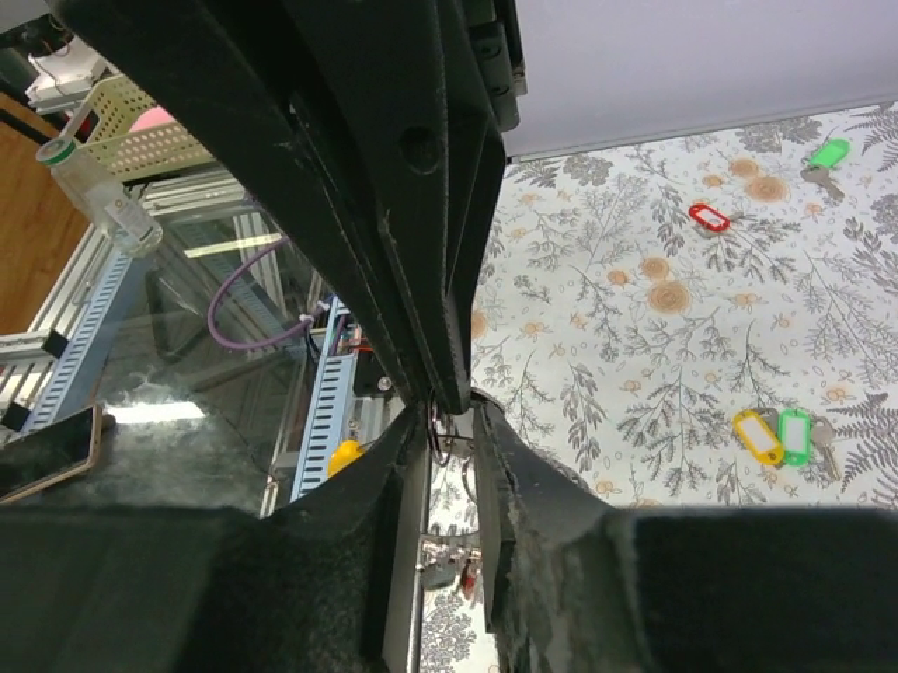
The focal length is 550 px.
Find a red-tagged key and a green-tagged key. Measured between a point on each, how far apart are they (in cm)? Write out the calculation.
Red-tagged key: pixel (703, 213), depth ≈ 58.8 cm
Green-tagged key: pixel (836, 147), depth ≈ 59.4 cm
Offset across the image ≈ 16.8 cm
Depth offset = 59.4 − 58.8 = 0.6 cm
Total distance = √(offset across the image² + depth offset²) = √(16.8² + 0.6²) = 16.8 cm
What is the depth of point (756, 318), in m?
0.505
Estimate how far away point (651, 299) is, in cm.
54.4
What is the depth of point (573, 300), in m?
0.566
